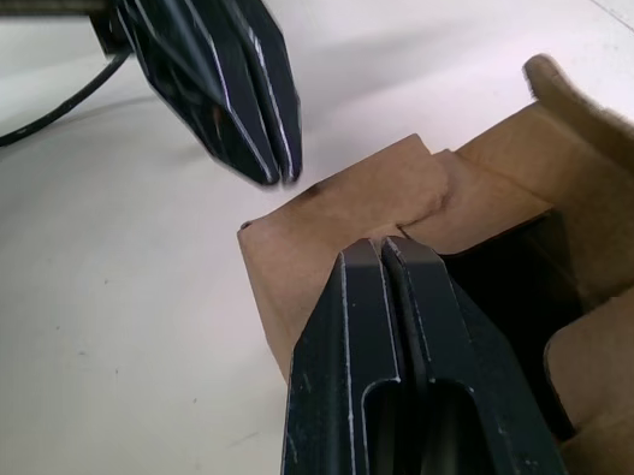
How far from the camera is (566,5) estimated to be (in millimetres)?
270

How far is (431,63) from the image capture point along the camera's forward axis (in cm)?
24.6

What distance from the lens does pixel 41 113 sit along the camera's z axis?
23.9 cm

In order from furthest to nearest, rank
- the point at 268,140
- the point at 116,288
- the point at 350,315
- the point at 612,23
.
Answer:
the point at 612,23 > the point at 116,288 > the point at 268,140 > the point at 350,315

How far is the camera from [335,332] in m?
0.066

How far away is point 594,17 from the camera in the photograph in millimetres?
261

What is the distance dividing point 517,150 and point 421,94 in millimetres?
128

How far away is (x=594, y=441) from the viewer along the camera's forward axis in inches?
2.95

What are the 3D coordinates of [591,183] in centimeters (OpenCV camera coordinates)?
(5.9, -1.2, 9.7)

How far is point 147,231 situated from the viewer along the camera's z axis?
0.192m

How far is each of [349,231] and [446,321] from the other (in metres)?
0.052

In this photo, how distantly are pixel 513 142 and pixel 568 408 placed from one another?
6.5 cm

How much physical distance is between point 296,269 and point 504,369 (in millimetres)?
60

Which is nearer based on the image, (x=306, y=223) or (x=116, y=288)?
(x=306, y=223)

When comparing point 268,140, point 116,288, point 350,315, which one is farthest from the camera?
point 116,288

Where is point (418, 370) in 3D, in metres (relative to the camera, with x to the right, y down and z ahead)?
(0.013, 0.017, 0.061)

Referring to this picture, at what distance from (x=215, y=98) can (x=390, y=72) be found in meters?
0.164

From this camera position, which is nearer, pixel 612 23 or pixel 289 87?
pixel 289 87

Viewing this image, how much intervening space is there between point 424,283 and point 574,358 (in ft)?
0.118

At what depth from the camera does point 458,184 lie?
0.388ft

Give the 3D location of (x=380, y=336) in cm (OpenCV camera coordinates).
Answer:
(0.9, 1.4, 6.5)

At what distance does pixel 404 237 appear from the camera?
0.366 feet

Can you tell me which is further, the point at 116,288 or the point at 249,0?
the point at 116,288
